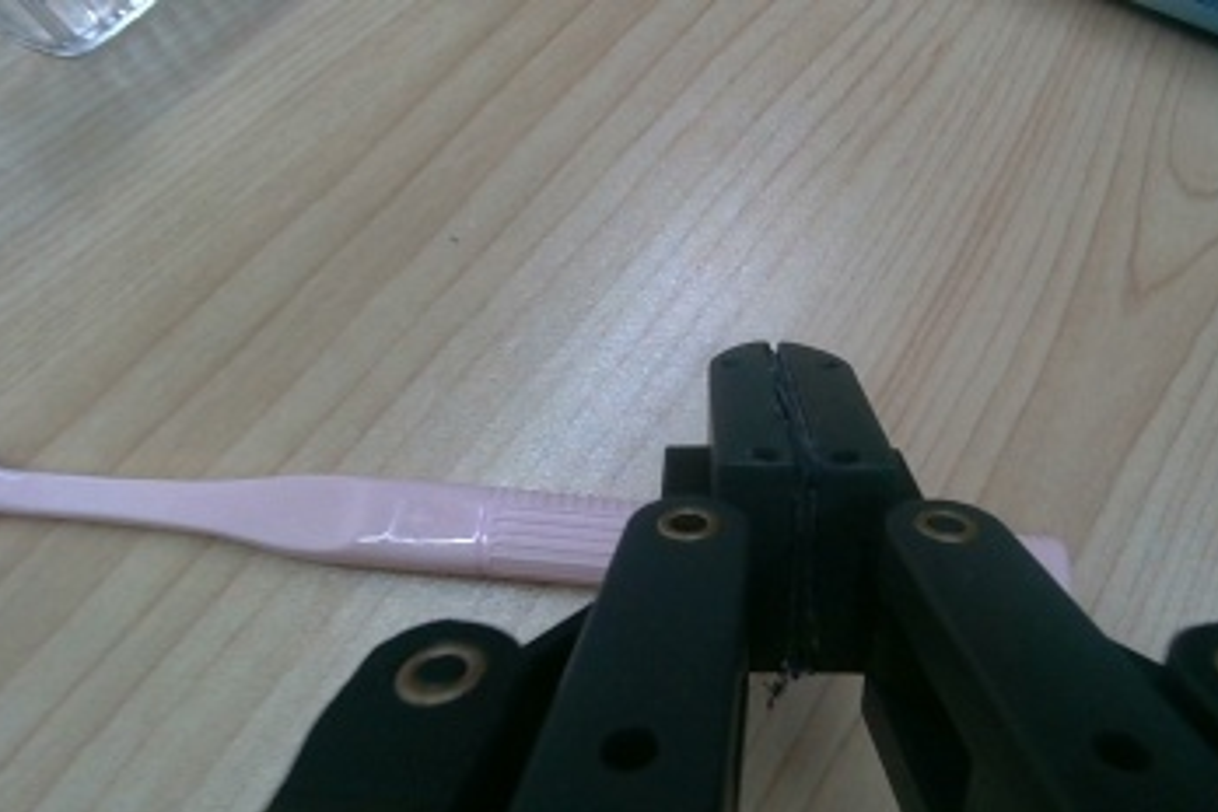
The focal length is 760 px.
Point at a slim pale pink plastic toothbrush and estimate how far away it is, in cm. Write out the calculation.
Position in the image: (337, 523)
Edge pixels: (306, 556), (312, 476)
Size in pixels = sqrt((312 - 306)**2 + (556 - 476)**2) = 80 px
Real size ~ 1.2 cm
Depth = focal length * real size / size in pixels = 760 * 1.2 / 80 = 11.4 cm
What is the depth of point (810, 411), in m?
0.092
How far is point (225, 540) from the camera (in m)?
0.111
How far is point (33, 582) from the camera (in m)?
0.107
